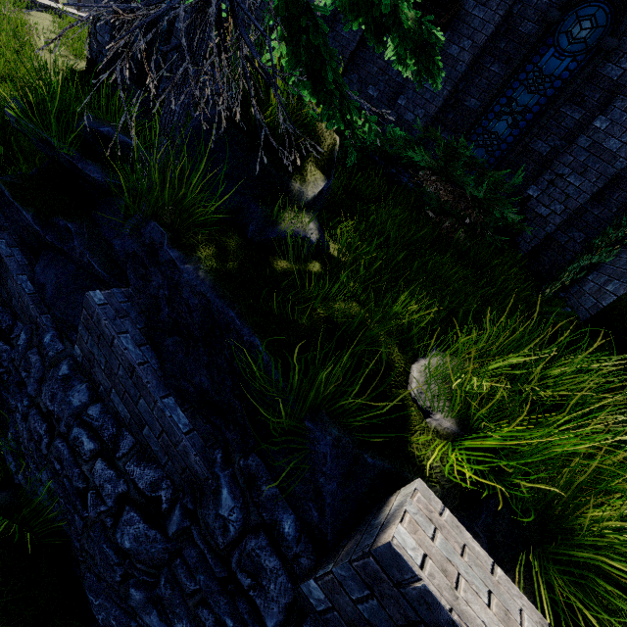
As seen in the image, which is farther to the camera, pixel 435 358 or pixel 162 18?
pixel 162 18

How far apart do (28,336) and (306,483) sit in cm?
398

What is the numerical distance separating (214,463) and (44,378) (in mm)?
2575

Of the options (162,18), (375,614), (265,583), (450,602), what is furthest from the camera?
(162,18)

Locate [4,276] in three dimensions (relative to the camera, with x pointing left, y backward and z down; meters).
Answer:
(4.28, -4.34, -0.51)

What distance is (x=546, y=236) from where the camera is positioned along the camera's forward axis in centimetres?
682

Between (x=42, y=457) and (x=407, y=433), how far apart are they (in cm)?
394

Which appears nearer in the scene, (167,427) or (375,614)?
(375,614)

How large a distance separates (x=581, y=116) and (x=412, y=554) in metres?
8.54

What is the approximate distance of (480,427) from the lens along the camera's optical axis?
8.62ft

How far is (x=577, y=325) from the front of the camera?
14.6 feet

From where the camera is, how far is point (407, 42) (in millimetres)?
3119

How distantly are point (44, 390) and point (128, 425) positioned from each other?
1.22 m

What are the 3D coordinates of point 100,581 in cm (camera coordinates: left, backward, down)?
(202, -297, 254)

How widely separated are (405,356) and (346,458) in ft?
4.41

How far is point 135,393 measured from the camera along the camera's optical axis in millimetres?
2799

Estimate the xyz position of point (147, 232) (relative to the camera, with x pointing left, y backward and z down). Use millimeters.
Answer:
(1515, -2859, -737)

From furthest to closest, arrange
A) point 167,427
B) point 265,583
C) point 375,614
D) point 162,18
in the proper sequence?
point 162,18, point 167,427, point 265,583, point 375,614

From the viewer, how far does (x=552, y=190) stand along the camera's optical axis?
660cm

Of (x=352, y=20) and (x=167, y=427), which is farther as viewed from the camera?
(x=352, y=20)

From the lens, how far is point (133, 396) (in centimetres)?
283

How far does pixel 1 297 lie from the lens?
15.1 feet

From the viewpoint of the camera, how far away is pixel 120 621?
9.36 ft
